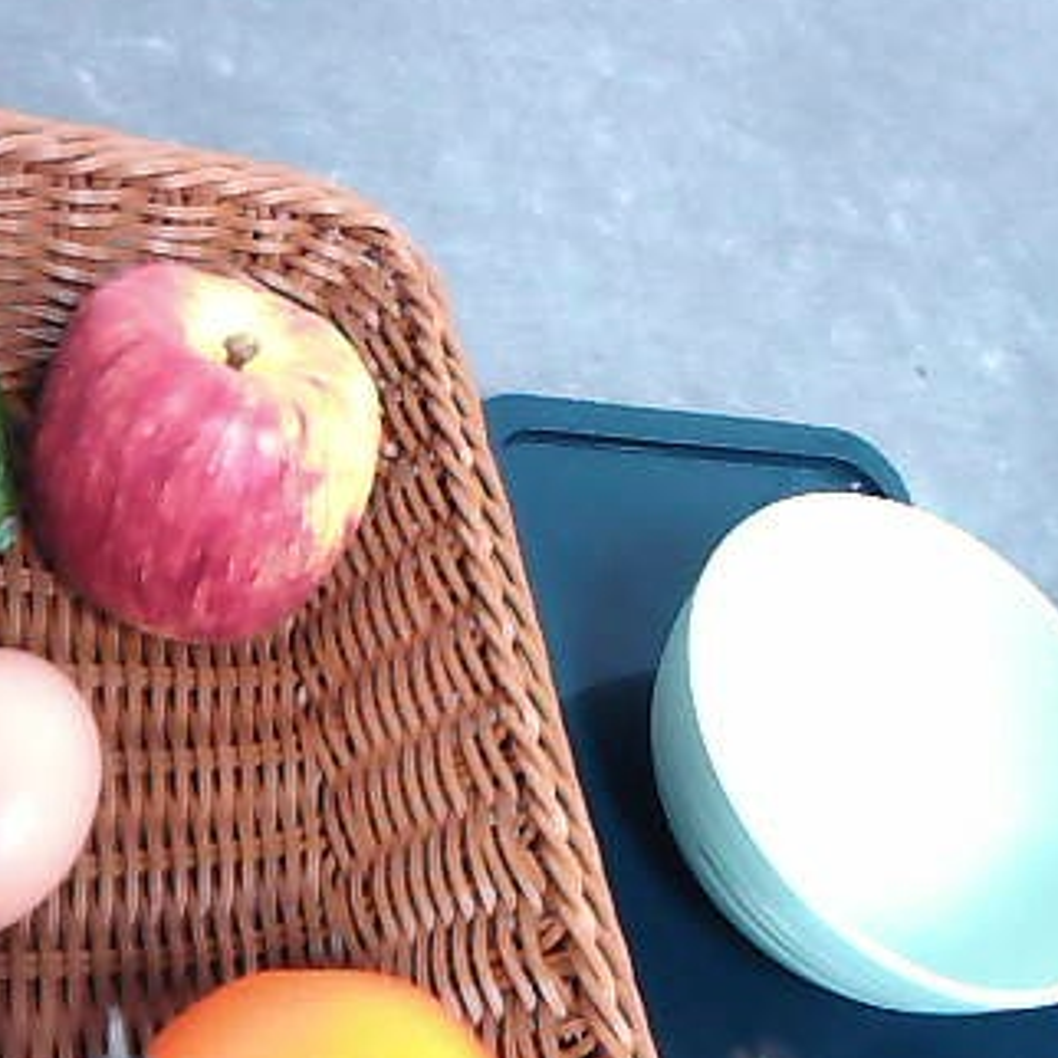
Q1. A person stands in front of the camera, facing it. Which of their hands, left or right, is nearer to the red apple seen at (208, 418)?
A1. right

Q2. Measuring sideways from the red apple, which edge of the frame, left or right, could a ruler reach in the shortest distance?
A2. left

